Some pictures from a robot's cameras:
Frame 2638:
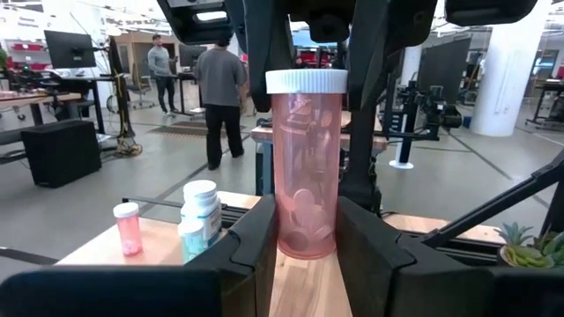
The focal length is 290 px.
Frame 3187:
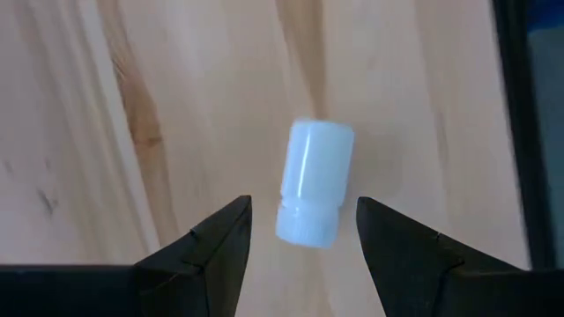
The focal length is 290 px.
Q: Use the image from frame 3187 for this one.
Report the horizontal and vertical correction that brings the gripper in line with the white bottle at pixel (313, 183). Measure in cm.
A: Go 0.3 centimeters to the right and 0.4 centimeters up.
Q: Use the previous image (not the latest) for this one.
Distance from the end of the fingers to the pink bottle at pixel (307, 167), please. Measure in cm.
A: approx 2.5 centimeters
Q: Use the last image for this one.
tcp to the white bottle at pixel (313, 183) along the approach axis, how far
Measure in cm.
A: Something like 1.7 centimeters.
